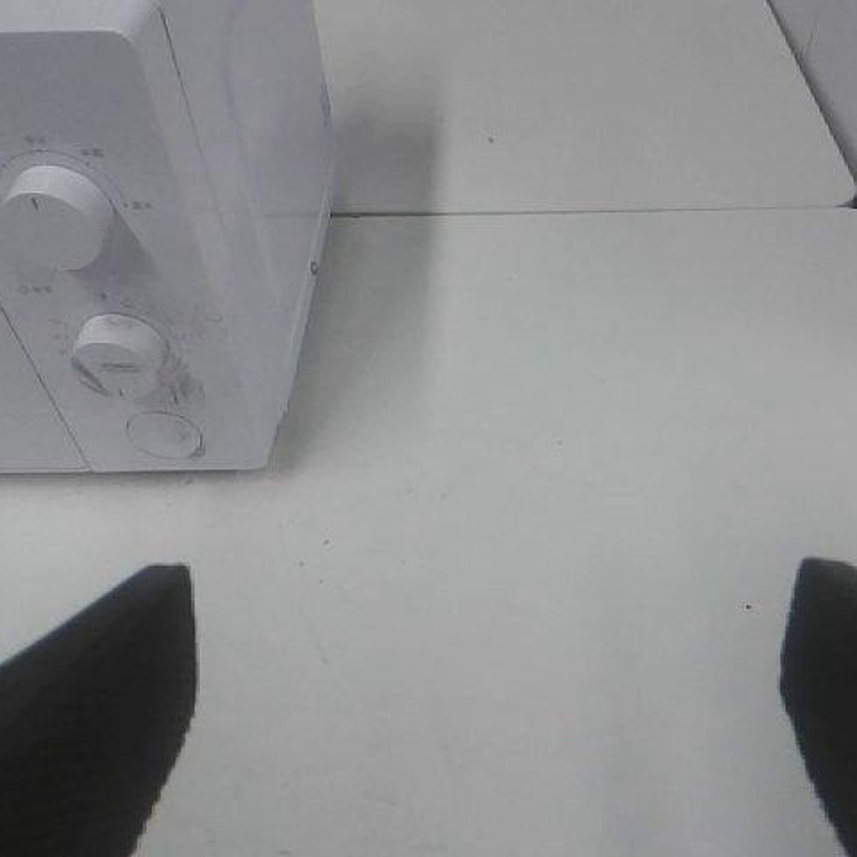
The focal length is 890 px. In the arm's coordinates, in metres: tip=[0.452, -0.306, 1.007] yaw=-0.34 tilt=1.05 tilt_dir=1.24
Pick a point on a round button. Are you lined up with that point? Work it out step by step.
Round button: pixel (56, 215)
Going straight down, the gripper lands: below the picture
Gap right in the picture ≈ -0.156 m
Gap up in the picture ≈ 0.210 m
Picture right, in the arm's axes = (cos(yaw), sin(yaw)) = (cos(-0.34), sin(-0.34)) = (0.943, -0.333)
Picture up, in the arm's axes = (-sin(yaw), cos(yaw)) = (0.333, 0.943)
Move = gap right · picture right + gap up · picture up = -0.156 · (0.943, -0.333) + 0.210 · (0.333, 0.943) = (-0.077, 0.250) m
Goal = tip + move = (0.452, -0.306) + (-0.077, 0.250) = (0.375, -0.056) m
Distance to move = √((-0.077)² + 0.250²) = 0.262 m
Lined up (within 0.02 m)? 0.262 ≥ 0.02, so no
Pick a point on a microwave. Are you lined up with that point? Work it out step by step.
Microwave: pixel (127, 152)
Going straight down, the gripper lands: below the picture
Gap right in the picture ≈ -0.130 m
Gap up in the picture ≈ 0.228 m
Picture right, in the arm's axes = (cos(yaw), sin(yaw)) = (cos(-0.34), sin(-0.34)) = (0.943, -0.333)
Picture up, in the arm's axes = (-sin(yaw), cos(yaw)) = (0.333, 0.943)
Move = gap right · picture right + gap up · picture up = -0.130 · (0.943, -0.333) + 0.228 · (0.333, 0.943) = (-0.047, 0.258) m
Goal = tip + move = (0.452, -0.306) + (-0.047, 0.258) = (0.405, -0.048) m
Distance to move = √((-0.047)² + 0.258²) = 0.262 m
Lined up (within 0.02 m)? 0.262 ≥ 0.02, so no
